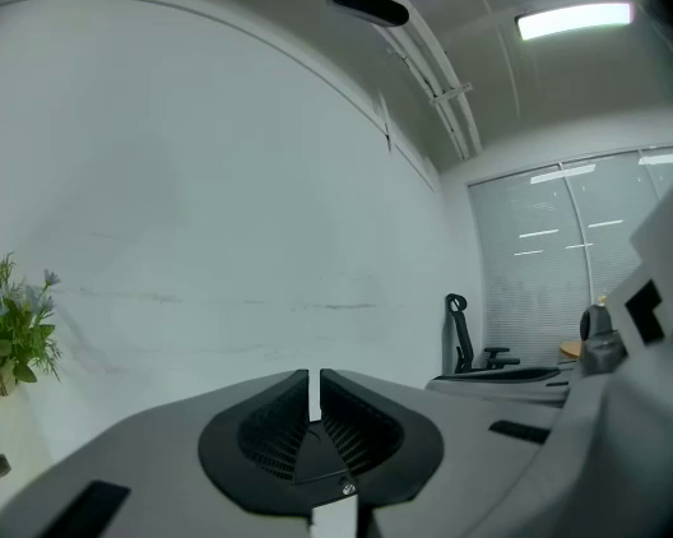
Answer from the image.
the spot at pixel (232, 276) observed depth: 38 cm
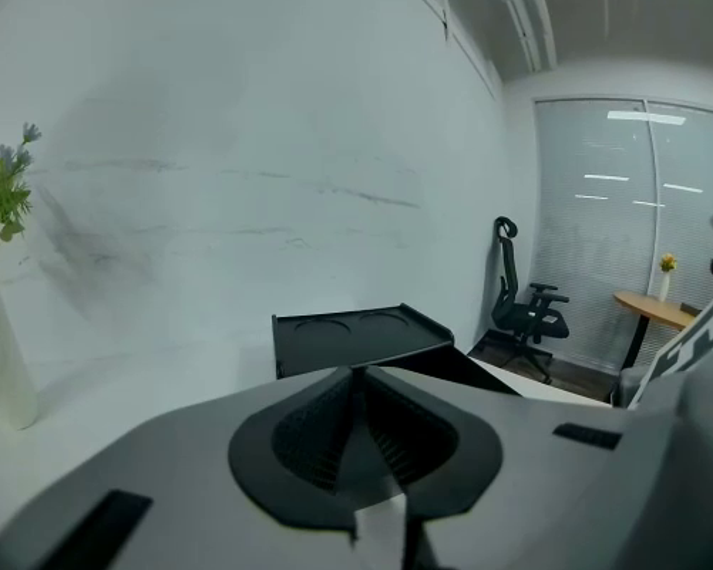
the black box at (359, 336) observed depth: 29 cm
